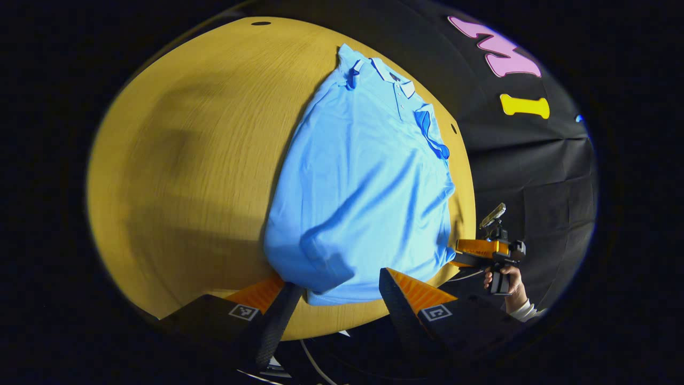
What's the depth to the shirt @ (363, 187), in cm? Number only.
19.1
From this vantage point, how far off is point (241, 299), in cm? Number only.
7.5
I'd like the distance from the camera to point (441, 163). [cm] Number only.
35.9
